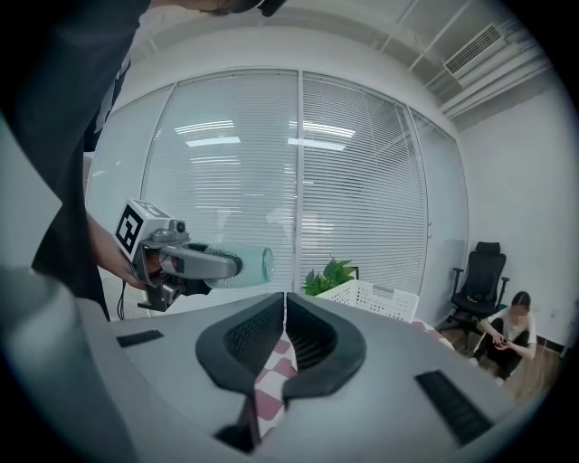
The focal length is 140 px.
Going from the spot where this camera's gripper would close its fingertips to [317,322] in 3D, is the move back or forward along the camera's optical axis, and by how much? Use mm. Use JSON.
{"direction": "back", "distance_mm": 34}

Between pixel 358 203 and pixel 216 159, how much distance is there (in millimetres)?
921

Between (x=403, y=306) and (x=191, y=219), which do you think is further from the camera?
(x=191, y=219)

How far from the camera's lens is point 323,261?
77.9 cm

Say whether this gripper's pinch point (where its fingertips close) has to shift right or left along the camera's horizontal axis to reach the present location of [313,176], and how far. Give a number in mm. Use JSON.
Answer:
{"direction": "right", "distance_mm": 154}

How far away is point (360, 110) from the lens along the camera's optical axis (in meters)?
0.80

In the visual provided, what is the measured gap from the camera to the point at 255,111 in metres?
0.73

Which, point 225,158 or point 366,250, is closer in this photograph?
point 225,158

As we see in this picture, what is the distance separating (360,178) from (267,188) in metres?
0.60

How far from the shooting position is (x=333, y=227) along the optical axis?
78.4cm

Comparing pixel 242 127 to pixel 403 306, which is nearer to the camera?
pixel 403 306

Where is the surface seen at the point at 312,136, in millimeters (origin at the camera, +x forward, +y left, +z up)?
(771, -153, 592)

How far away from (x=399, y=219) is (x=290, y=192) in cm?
79.8

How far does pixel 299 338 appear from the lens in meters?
0.08

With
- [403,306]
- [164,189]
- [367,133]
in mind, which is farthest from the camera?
[367,133]

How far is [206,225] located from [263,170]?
464mm

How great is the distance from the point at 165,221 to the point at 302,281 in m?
0.73

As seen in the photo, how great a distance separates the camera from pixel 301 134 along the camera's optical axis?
760mm

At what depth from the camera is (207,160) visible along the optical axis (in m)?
0.72

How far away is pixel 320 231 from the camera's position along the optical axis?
2.553 ft

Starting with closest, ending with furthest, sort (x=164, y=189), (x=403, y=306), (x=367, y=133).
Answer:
(x=403, y=306) → (x=164, y=189) → (x=367, y=133)

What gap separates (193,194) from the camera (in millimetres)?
716

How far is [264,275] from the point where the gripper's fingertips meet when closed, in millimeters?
79

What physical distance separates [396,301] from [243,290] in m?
0.75

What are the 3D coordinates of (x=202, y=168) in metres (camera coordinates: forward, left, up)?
(0.717, 0.531, 0.367)

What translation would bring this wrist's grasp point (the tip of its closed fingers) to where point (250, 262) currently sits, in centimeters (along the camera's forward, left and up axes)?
(7.2, 4.5, 0.6)

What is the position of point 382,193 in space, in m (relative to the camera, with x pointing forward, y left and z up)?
(0.811, -0.638, 0.235)
